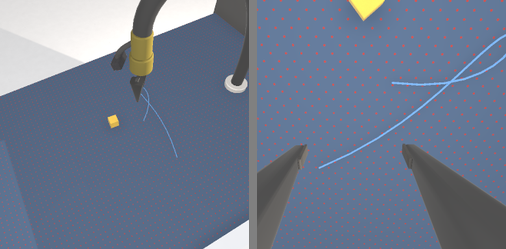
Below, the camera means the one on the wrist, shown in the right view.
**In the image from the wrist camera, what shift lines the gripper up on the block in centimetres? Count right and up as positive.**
[+1.5, +9.8]

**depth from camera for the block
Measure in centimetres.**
27.1

